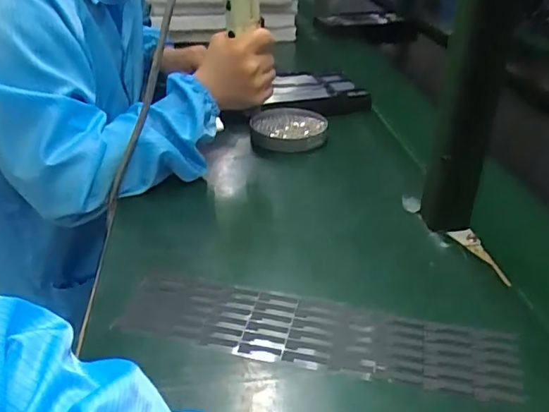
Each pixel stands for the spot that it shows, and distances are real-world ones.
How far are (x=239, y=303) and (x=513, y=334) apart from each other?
0.772ft

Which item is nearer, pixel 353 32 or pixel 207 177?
pixel 207 177

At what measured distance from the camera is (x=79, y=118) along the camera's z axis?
600mm

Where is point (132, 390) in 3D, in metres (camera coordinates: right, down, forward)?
(-0.081, 0.105, 0.294)

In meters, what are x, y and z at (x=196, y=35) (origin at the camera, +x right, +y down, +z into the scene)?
(-0.197, -0.432, 1.308)

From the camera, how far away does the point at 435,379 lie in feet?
1.301

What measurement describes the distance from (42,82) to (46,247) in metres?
0.286

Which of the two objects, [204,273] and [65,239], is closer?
[204,273]

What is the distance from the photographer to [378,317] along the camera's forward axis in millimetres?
452

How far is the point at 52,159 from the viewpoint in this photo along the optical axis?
571mm

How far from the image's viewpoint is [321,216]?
2.011ft

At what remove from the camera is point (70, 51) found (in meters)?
0.631

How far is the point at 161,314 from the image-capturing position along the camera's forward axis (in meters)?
0.459

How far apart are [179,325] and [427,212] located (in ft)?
0.984

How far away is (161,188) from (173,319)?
0.225m

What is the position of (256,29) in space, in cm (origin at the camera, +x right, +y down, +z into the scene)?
(-2.3, -22.6, 66.0)

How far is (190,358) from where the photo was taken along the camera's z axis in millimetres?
417

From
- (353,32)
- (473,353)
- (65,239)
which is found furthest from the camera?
(353,32)

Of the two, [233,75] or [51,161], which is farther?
[233,75]

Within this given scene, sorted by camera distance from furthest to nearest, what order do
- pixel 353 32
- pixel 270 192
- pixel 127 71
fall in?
pixel 353 32
pixel 127 71
pixel 270 192

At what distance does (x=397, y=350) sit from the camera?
1.368ft

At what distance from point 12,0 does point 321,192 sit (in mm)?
423

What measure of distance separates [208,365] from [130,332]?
0.081 meters
